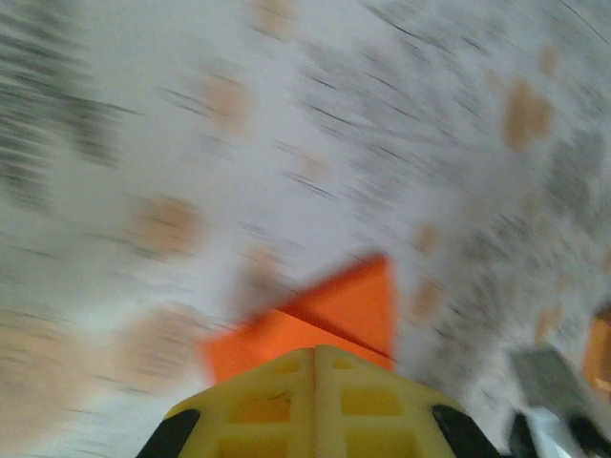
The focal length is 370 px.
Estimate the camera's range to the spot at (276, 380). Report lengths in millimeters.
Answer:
Approximately 73 millimeters
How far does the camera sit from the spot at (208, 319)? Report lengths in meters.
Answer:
Approximately 0.126 meters
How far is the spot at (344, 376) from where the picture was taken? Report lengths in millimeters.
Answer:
Approximately 74 millimeters
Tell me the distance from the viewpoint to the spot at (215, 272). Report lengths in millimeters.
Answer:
Approximately 125 millimeters
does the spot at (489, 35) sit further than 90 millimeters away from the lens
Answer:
Yes
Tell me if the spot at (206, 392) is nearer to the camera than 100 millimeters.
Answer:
Yes
